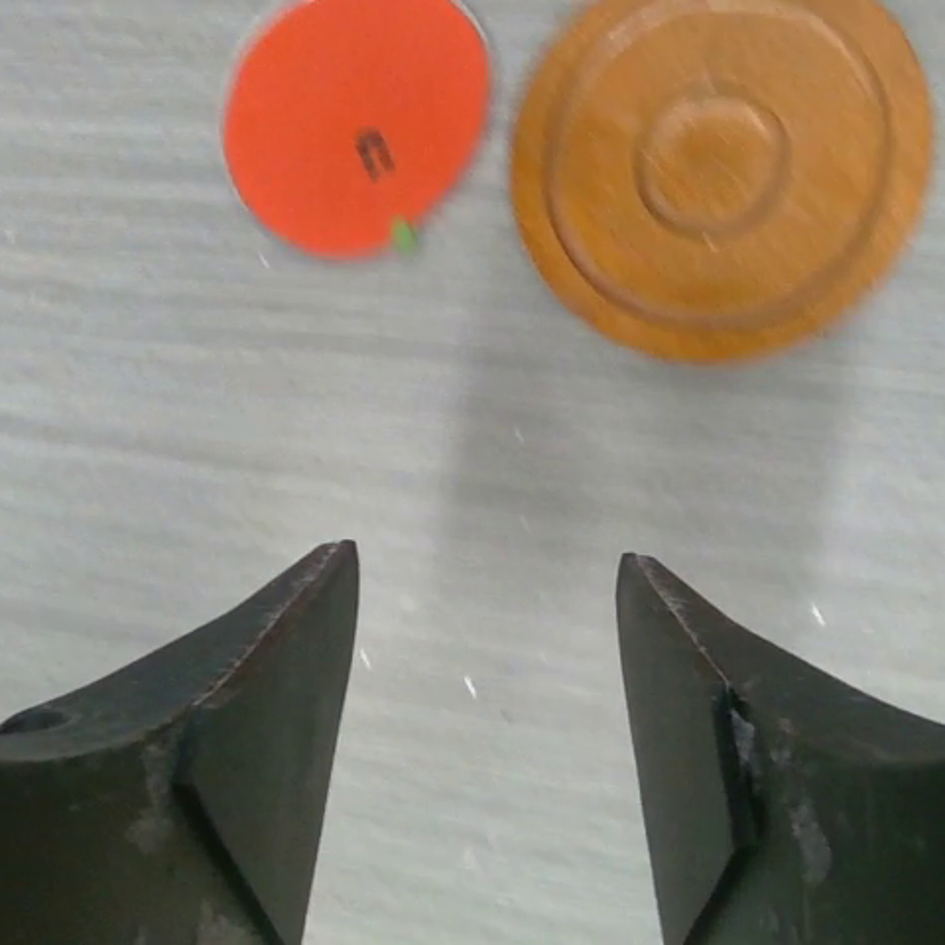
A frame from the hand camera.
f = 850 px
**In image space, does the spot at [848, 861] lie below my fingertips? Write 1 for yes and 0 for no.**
1.

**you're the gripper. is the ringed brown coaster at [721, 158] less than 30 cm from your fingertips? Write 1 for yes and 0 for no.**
1

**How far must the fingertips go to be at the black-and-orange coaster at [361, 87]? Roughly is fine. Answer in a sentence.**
The gap between the jaw tips and the black-and-orange coaster at [361, 87] is about 17 cm.

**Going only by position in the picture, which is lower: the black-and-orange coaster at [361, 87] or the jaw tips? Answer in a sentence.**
In the picture, the jaw tips appear lower than the black-and-orange coaster at [361, 87].

